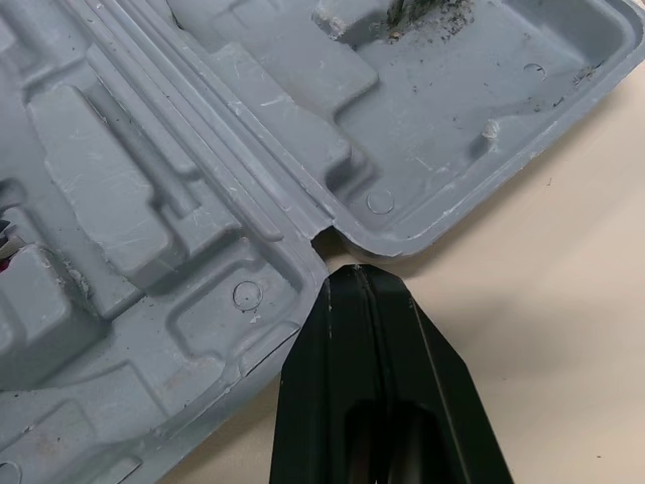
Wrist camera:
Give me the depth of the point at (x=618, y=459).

Approximately 3.7 inches

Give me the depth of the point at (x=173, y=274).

Approximately 4.0 inches

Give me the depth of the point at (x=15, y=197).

Approximately 4.2 inches

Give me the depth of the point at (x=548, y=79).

Approximately 4.9 inches

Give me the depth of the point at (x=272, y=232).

Approximately 3.8 inches

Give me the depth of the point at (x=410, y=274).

Approximately 4.2 inches

